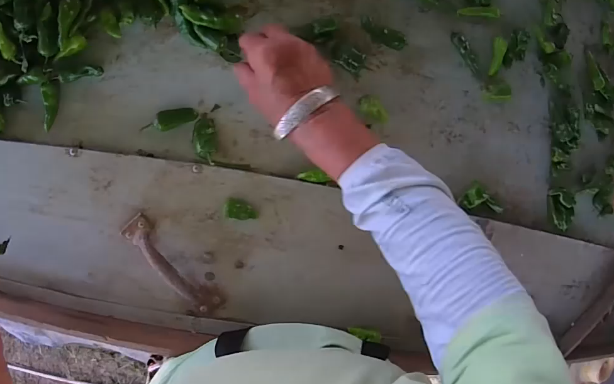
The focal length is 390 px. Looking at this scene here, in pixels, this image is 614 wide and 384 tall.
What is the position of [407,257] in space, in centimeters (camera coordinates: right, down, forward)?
(7.6, 4.7, 27.9)

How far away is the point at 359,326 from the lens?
49.1cm

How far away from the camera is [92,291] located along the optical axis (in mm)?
416

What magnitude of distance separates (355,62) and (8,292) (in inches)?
20.68

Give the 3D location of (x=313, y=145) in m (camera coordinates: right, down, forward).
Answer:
(0.006, -0.039, 0.322)

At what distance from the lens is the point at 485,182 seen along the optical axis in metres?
0.50

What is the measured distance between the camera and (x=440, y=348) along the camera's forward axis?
0.27m

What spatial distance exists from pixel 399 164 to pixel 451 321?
12.4cm

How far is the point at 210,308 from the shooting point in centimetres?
45.1

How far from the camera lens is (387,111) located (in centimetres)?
44.5

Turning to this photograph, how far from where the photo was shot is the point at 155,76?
39.5 centimetres

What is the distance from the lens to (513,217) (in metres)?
0.52

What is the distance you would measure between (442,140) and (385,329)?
25.4 centimetres

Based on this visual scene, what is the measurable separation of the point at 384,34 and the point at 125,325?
479mm

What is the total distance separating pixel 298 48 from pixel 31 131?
32.6 cm

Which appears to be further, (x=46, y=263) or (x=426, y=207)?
(x=46, y=263)

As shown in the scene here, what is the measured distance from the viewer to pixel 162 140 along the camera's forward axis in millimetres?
408

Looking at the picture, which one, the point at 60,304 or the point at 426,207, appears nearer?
the point at 426,207

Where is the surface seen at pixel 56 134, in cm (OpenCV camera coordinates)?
(-29.0, -7.4, 38.2)

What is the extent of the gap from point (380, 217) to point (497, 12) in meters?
0.35
